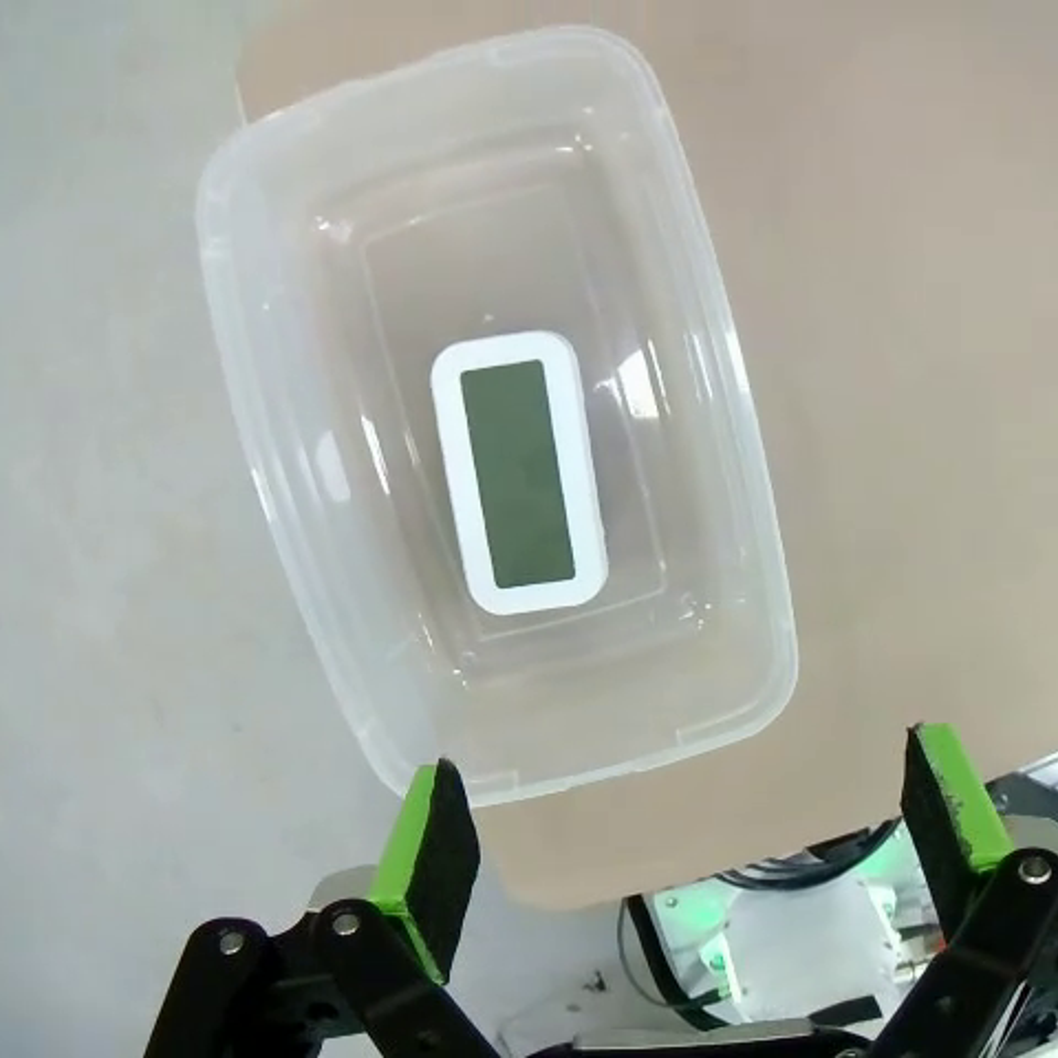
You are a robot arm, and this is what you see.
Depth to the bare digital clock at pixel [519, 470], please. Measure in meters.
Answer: roughly 0.378 meters
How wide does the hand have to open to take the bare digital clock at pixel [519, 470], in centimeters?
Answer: roughly 7.1 centimeters
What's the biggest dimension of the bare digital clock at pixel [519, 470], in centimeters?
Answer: roughly 13.6 centimeters
